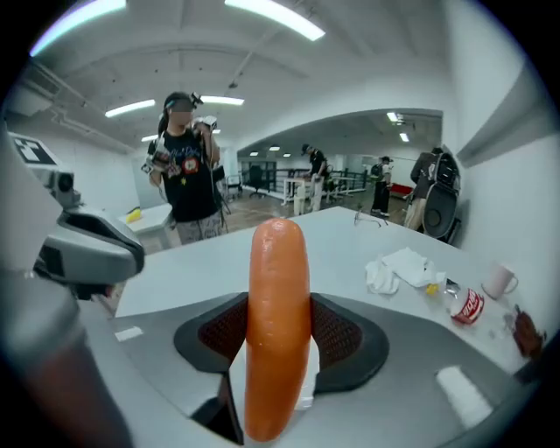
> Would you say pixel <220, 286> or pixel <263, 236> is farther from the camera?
pixel <220, 286>
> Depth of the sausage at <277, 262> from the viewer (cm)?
approximately 9 cm
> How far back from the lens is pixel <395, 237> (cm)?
approximately 41 cm
